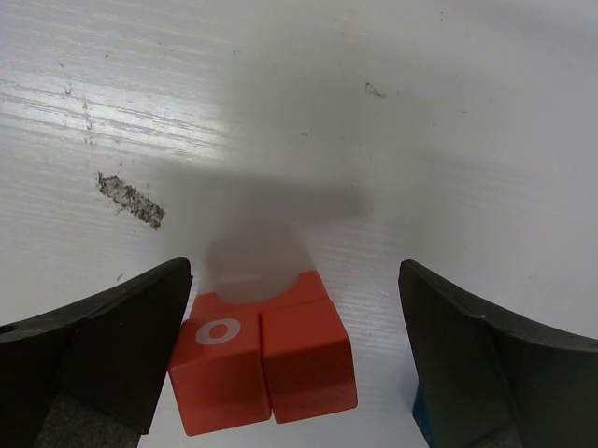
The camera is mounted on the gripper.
Is it a move to the right to line the TCP up with the red-orange block located at <215, 368>? Return JSON.
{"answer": false}

